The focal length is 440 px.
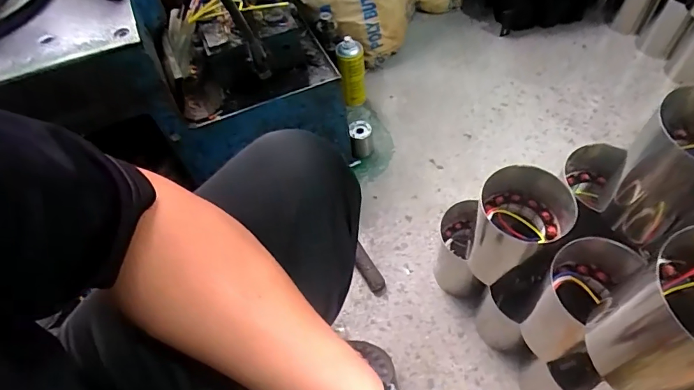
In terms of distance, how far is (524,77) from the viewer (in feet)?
3.691

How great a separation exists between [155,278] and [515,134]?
3.054 ft

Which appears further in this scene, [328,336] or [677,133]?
[677,133]

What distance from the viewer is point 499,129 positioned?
1056mm

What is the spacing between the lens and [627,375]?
0.440 meters

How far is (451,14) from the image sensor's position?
130.6cm

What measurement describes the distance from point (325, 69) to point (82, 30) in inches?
15.32

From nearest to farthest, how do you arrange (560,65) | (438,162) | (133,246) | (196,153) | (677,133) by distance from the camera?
1. (133,246)
2. (677,133)
3. (196,153)
4. (438,162)
5. (560,65)

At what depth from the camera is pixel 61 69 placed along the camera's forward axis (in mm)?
624

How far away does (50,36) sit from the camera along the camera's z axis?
0.629 meters

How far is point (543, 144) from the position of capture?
1.030 metres

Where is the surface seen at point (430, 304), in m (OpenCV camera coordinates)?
(0.159, 0.207, 0.822)

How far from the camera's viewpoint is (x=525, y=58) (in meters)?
1.152

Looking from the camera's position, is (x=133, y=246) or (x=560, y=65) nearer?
(x=133, y=246)

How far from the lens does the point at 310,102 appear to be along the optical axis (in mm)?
836

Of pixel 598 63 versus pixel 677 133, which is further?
pixel 598 63

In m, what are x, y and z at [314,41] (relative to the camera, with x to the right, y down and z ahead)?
(-0.061, -0.301, 0.863)

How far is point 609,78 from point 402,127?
1.998 feet

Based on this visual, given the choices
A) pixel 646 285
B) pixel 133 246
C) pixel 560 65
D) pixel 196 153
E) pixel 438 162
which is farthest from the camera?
pixel 560 65

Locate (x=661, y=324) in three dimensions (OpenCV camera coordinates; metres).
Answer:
(0.279, 0.115, 0.375)

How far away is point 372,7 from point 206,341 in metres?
0.972

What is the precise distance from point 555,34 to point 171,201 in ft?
3.913

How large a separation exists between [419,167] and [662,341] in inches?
25.97
